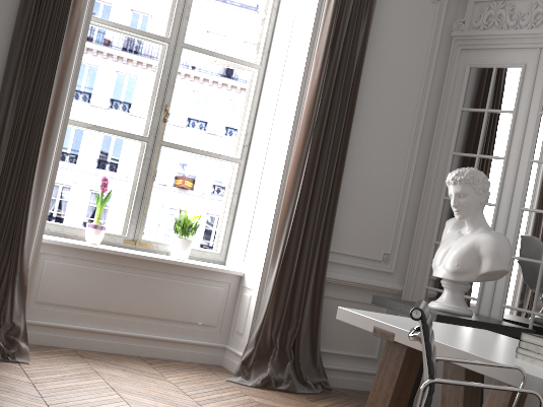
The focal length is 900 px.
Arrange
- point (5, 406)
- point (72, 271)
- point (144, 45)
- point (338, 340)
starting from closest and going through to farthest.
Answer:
point (5, 406), point (72, 271), point (338, 340), point (144, 45)

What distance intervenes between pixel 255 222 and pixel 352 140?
92 centimetres

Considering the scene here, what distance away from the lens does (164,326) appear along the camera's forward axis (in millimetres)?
6374

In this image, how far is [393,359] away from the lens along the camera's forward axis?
3.90 meters

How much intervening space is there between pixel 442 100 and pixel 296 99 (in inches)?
45.2

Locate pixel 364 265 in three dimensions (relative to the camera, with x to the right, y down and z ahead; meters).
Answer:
(0.69, 0.45, 6.56)

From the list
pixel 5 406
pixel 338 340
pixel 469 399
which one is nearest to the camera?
pixel 469 399

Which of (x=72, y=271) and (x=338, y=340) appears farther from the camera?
(x=338, y=340)

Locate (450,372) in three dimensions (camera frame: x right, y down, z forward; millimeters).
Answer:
(809, 769, 4024)

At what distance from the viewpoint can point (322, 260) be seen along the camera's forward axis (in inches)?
248

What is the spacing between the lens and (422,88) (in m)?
6.66

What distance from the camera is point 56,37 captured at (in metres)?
5.56

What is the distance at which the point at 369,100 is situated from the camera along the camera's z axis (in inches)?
256

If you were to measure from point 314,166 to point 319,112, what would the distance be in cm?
39

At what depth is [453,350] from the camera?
3.39m

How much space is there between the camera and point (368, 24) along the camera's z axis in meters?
6.33

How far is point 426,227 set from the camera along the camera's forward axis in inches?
258

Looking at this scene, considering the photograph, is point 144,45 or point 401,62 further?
point 144,45

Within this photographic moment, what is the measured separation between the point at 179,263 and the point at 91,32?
3790mm

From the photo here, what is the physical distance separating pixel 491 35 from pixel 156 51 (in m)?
4.19

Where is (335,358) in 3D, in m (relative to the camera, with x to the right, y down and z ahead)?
(0.47, 1.13, 6.52)

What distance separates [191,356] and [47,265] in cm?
120

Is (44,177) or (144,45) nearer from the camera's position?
(44,177)
